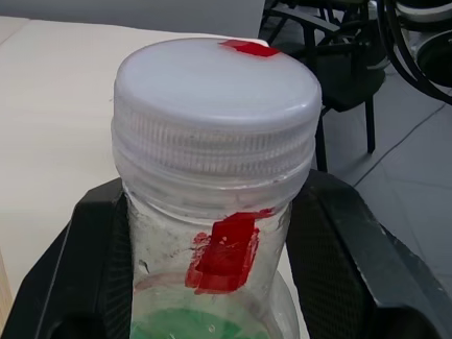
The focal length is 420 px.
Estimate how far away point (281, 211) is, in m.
0.071
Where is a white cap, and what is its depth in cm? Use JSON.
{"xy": [216, 115], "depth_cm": 5.9}
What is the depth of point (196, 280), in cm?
7.5
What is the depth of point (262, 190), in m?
0.065
